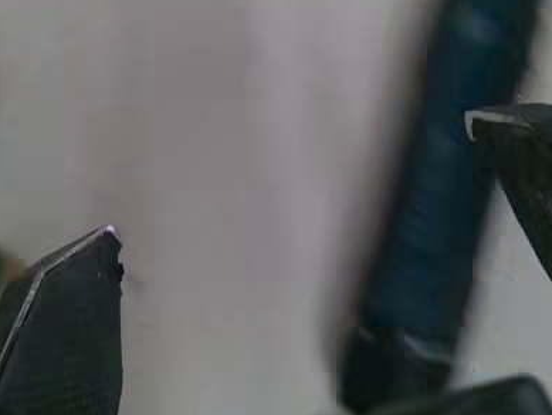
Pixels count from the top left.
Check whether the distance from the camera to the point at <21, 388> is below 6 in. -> Yep
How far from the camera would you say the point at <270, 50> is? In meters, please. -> 0.209
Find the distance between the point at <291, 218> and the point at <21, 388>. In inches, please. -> 5.8
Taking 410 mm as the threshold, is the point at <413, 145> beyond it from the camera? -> Nope
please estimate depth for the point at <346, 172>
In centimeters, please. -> 21.1
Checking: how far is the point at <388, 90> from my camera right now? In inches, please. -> 8.4
